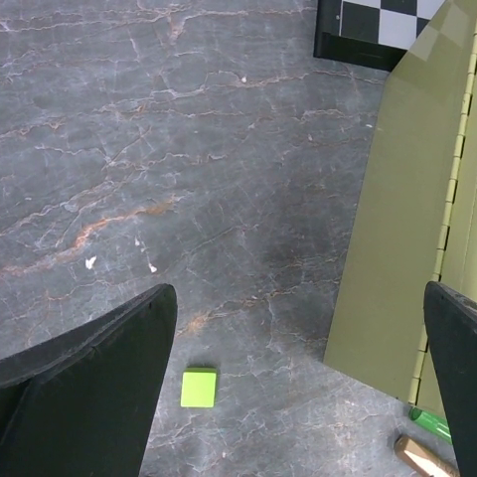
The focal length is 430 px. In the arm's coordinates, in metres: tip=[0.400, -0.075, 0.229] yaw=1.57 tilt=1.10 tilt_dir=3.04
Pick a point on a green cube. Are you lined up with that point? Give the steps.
Green cube: at (199, 377)
Spot straight below the gripper: (253, 316)
Gap right in the picture ≈ -0.041 m
Gap up in the picture ≈ -0.045 m
Picture right, in the arm's axes = (cos(yaw), sin(yaw)) = (cos(1.57), sin(1.57)) = (0.001, 1.000)
Picture up, in the arm's axes = (-sin(yaw), cos(yaw)) = (-1.000, 0.001)
Move = gap right * picture right + gap up * picture up = -0.041 * (0.001, 1.000) + (-0.045) * (-1.000, 0.001) = (0.045, -0.041) m
New position = tip + move = (0.400, -0.075) + (0.045, -0.041) = (0.445, -0.116) m
Length of the move = sqrt(0.045^2 + (-0.041)^2) = 0.061 m
Lined up (within 0.02 m)? 0.061 >= 0.02, so no
